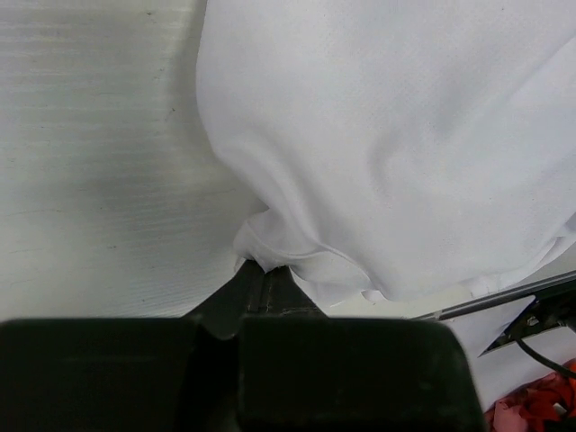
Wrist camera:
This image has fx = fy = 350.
<question>What's the z-distance of pixel [382, 207] from the camera? In mm, please. Roughly is fine.</question>
<answer>143 millimetres.</answer>
<question>is pixel [416, 85] nearer to camera compared to pixel [169, 272]</question>
<answer>Yes.</answer>
<question>What's the distance to pixel [89, 96] from the camera position? In mm, please. Roughly is fine.</question>
<answer>118 millimetres.</answer>
<question>When you look at this picture and think about how far things are from the camera, which would you say is nearer, pixel [392, 294] or pixel [537, 27]?</question>
<answer>Pixel [537, 27].</answer>
